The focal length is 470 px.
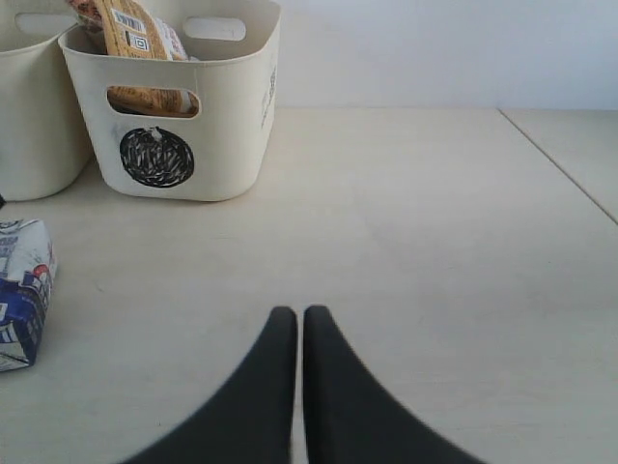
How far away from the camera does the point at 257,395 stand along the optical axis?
0.251 feet

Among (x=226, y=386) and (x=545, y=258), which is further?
(x=545, y=258)

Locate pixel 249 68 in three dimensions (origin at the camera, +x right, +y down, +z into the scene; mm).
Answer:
(-49, -121, 401)

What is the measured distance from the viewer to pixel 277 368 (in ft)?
0.28

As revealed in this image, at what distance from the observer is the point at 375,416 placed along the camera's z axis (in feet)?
0.23

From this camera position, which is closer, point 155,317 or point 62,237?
point 155,317

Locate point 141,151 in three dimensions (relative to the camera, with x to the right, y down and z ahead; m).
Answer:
(-0.150, -0.055, 0.430)

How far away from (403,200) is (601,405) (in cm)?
24.3

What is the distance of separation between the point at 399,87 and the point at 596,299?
380 millimetres

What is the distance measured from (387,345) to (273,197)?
0.20 metres

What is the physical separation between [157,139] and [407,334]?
0.874 feet

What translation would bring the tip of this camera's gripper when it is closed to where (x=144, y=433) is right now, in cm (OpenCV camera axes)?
(-9.4, 9.7, 15.9)

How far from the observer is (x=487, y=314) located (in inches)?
14.39

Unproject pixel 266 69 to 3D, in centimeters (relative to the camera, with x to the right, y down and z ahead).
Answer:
(-3.9, -13.3, 44.3)

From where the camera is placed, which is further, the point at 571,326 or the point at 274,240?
the point at 274,240

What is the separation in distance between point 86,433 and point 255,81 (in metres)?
0.29

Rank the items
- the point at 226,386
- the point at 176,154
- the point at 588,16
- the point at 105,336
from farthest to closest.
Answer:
1. the point at 588,16
2. the point at 176,154
3. the point at 105,336
4. the point at 226,386

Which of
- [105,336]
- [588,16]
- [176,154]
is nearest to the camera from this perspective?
[105,336]

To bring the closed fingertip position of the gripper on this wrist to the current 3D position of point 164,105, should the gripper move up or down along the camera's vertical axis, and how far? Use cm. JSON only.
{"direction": "up", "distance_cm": 12.3}

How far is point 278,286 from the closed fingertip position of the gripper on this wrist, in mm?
262

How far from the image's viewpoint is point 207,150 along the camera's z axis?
1.404ft

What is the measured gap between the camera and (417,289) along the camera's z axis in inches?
15.14

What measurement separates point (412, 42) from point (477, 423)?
0.48 metres

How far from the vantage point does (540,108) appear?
694 mm

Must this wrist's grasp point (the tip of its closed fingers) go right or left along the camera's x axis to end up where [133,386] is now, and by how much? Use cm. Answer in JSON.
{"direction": "left", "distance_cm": 11.0}

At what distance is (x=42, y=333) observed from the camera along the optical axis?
1.059ft

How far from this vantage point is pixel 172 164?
438 mm
